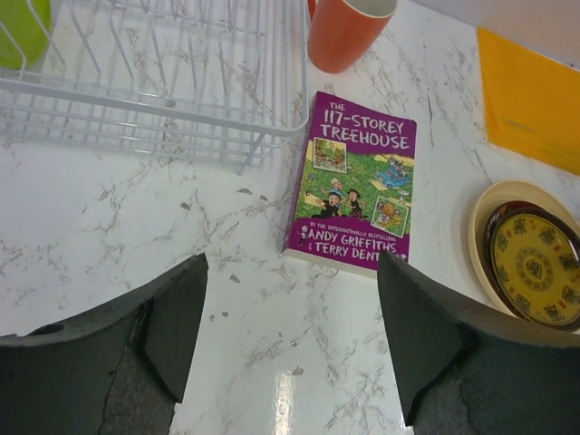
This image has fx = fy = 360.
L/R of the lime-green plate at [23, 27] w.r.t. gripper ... left
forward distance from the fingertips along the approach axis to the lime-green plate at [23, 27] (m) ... 0.250
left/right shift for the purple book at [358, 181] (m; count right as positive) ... 0.071
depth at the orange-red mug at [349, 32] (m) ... 0.387
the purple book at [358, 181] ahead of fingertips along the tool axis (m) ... 0.197
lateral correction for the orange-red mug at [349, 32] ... right
